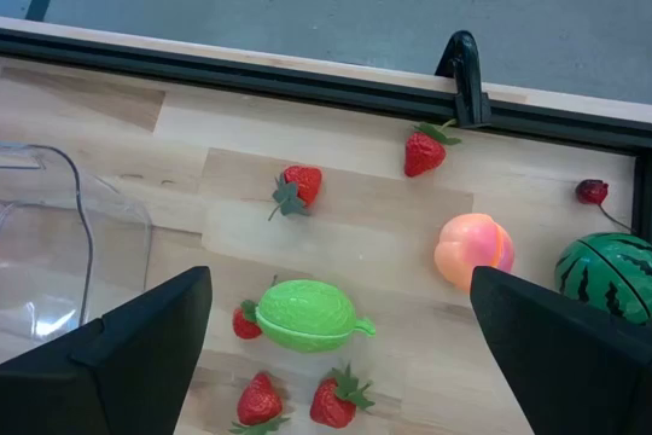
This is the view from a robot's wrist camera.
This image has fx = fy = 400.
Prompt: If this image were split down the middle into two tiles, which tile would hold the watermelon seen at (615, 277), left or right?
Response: right

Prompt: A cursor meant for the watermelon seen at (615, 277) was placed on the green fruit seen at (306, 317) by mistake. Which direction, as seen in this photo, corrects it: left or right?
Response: right

